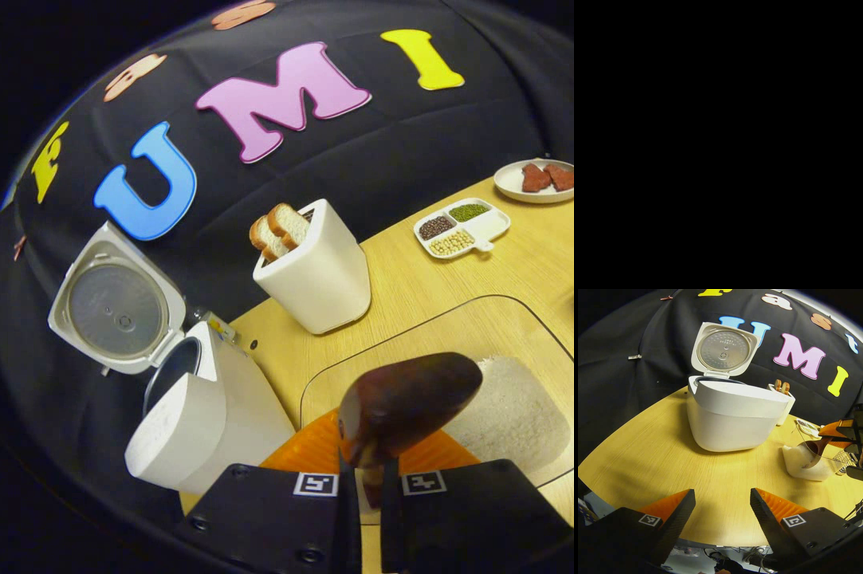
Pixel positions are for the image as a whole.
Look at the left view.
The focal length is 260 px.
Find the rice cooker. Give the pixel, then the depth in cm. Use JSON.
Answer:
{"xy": [206, 414], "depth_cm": 20.5}

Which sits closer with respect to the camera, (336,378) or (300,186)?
(336,378)

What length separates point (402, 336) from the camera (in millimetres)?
315

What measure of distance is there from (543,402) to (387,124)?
70.2cm

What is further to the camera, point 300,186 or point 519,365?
point 300,186

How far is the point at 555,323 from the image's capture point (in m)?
0.157

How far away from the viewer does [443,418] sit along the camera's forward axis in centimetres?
5.9

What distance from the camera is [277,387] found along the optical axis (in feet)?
1.381

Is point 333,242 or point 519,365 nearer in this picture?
point 519,365

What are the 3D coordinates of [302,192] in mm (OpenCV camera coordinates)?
(24, -271, 607)

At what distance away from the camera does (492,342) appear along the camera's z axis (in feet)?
0.684

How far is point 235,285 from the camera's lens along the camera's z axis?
0.749 m

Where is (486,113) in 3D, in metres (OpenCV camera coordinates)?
(0.512, -0.614, 0.405)

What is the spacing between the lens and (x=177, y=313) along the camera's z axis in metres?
0.420

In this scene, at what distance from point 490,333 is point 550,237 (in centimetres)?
21.6

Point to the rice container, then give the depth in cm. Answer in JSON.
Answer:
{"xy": [517, 414], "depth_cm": 12.9}

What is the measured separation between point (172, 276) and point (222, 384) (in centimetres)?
58.3

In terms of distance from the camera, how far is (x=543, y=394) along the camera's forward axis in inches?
4.83

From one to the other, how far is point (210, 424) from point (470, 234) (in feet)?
1.540
